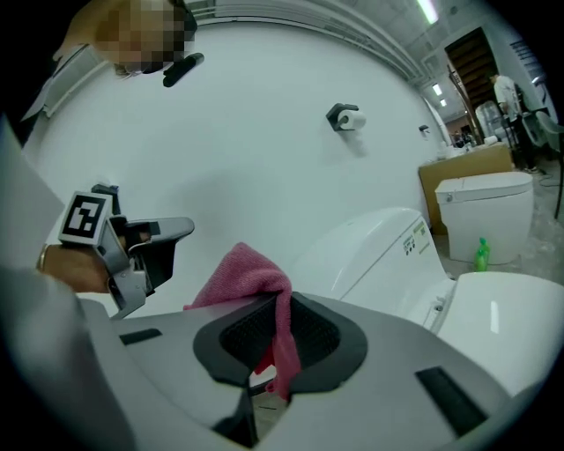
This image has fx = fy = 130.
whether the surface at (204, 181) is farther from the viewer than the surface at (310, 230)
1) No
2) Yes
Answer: 1)
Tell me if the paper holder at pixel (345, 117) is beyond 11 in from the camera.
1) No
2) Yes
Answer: 2)
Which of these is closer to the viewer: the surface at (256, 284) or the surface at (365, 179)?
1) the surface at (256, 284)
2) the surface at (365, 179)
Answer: 1)
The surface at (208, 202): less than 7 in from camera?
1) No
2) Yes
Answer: 1)
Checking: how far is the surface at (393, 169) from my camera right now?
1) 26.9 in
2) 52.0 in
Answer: 1)
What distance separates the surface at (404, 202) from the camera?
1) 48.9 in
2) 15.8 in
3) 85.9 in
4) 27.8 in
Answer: 4)
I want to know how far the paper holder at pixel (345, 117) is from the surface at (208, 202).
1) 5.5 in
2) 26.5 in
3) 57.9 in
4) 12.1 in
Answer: 2)
